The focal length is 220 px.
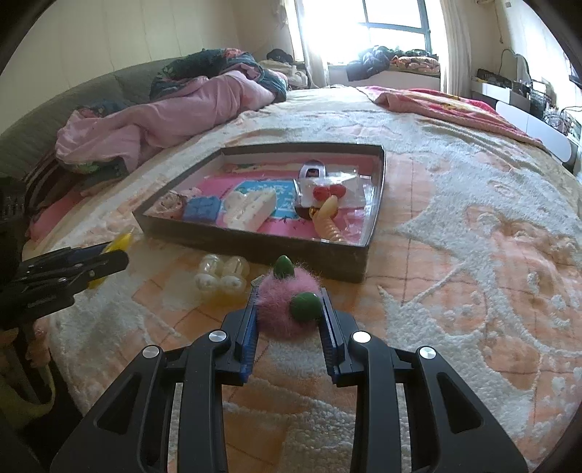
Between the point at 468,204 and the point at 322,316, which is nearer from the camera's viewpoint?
the point at 322,316

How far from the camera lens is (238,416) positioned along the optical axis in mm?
99

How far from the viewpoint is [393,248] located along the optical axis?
189mm

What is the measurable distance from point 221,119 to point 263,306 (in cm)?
88.7

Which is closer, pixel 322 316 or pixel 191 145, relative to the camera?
pixel 322 316

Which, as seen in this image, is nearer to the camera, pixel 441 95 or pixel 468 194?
pixel 468 194

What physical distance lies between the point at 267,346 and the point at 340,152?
29.4 centimetres

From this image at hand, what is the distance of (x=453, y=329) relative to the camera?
0.370 feet

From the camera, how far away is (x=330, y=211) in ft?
0.691

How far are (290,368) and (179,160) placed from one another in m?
0.555

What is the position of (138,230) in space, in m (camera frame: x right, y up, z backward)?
(-0.233, 0.014, -0.289)

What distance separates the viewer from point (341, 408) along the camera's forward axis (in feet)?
0.308

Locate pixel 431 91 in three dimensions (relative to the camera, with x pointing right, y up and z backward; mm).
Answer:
(1022, 1054, -1086)

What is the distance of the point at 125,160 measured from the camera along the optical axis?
56.6cm

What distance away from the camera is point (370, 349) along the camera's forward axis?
0.221 feet

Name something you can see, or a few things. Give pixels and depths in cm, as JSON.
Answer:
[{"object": "pale translucent clip", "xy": [222, 278], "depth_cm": 15.8}, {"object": "dark shallow box", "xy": [255, 251], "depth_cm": 18.6}]

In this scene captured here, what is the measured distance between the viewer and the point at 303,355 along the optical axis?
0.125m

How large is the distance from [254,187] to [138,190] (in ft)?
1.102
